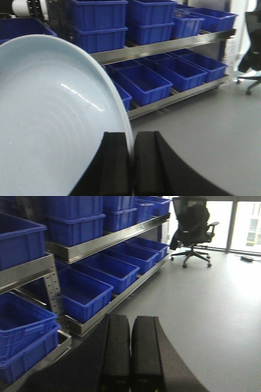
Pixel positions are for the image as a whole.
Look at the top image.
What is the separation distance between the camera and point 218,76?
6.840 feet

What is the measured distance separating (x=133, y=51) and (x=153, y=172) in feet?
4.229

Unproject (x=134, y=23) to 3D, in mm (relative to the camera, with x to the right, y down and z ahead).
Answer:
(25, -446, 1323)

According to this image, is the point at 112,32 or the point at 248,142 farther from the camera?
the point at 248,142

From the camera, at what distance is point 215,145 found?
5.803ft

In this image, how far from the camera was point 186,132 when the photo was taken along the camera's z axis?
6.430 feet

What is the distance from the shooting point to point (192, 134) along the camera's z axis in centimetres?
192.3

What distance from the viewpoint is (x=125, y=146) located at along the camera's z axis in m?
0.102

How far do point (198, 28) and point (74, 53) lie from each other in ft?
5.485

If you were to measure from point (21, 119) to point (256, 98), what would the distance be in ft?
9.475

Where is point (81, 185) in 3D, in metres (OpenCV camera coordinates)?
(-0.018, 0.035, 0.076)

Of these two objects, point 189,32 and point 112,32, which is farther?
point 189,32

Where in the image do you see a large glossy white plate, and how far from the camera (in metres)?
(49, 135), 0.168 metres

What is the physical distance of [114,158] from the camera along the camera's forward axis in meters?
0.092

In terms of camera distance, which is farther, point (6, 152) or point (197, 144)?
point (197, 144)

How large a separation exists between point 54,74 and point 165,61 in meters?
2.050

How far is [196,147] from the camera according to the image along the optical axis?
174.6 centimetres

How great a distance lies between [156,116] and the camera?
223.2 centimetres
